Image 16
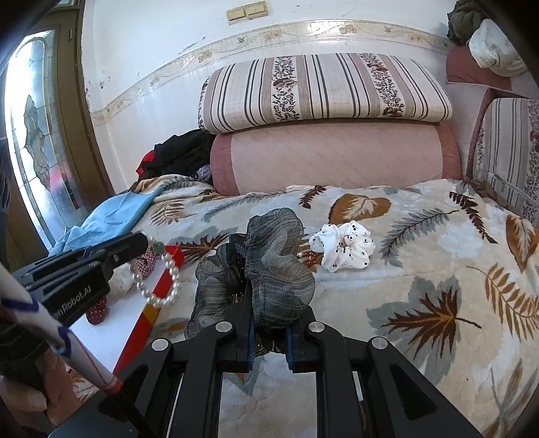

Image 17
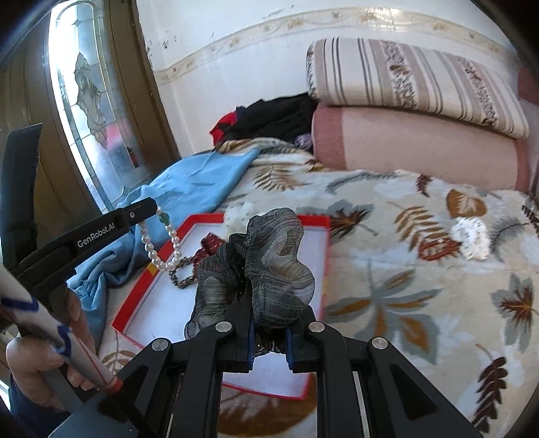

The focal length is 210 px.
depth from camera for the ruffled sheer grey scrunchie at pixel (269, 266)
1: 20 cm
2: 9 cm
2
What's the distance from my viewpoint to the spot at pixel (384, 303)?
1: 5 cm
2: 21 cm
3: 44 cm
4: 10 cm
2
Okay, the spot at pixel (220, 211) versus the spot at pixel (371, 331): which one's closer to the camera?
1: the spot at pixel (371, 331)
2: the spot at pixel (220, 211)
1
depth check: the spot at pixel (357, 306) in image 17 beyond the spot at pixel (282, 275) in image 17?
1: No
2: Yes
2
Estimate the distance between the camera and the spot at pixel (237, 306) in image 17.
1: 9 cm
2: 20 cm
1
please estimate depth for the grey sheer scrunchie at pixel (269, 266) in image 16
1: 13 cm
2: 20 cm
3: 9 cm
3
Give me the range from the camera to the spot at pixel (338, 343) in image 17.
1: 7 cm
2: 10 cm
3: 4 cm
1
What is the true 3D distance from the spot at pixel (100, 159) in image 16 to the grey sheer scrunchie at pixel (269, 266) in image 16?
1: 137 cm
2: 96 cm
1
